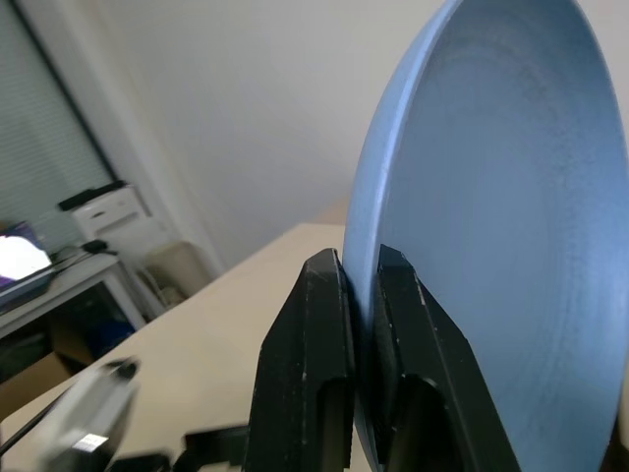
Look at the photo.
Operator: Depth estimate for the spot at pixel <435, 234>, please.
Robot: about 12.2 cm
Operator: How much more distant than the spot at pixel <387, 179> is the spot at pixel <571, 426>?
Robot: about 8.3 cm
Operator: Less than 4.8 cm between the lens and the spot at pixel <352, 222>?
Robot: no
Operator: does the camera sit more than 8 cm from the spot at pixel <455, 251>
Robot: yes
Operator: Estimate depth: the spot at pixel <526, 239>.
Robot: about 16.6 cm
Operator: I want to know how far the spot at pixel <525, 125> is from the camera.
Robot: about 15.4 cm
Operator: Estimate, in the real 3D scene, the distance from the spot at pixel <571, 426> to the spot at pixel <352, 222>.
Robot: about 15.1 cm
